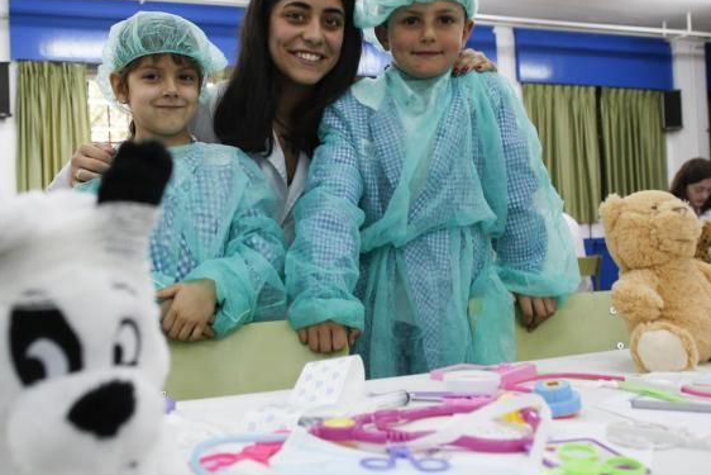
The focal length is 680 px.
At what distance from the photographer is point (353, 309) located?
1.14 metres

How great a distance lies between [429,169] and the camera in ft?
4.30

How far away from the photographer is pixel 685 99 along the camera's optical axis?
7.48 meters

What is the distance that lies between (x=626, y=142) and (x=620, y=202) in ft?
21.5

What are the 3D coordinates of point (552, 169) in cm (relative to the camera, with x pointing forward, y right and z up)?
(680, 185, 65)

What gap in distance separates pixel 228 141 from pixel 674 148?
7063 mm

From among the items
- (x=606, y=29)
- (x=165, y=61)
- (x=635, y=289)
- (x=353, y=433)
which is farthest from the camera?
(x=606, y=29)

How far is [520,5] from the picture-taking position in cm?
646

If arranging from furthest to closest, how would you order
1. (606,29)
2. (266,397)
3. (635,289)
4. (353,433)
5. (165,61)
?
1. (606,29)
2. (165,61)
3. (635,289)
4. (266,397)
5. (353,433)

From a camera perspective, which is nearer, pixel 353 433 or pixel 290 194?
pixel 353 433

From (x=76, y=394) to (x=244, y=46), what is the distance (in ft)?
4.01

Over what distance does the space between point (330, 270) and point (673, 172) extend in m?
7.15

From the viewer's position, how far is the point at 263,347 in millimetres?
1139

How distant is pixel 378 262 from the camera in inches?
53.3

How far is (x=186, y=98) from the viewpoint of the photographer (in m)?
1.34

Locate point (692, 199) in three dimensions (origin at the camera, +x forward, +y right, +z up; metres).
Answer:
(4.60, 2.10, 0.23)

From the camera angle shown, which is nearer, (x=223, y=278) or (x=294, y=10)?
(x=223, y=278)

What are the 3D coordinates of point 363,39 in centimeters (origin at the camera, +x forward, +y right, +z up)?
(161, 1, 46)

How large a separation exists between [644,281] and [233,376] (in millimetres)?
659

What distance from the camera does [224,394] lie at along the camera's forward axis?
3.64ft

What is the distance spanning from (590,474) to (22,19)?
5511 millimetres

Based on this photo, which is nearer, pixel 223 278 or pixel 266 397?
pixel 266 397

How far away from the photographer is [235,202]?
1.23 metres
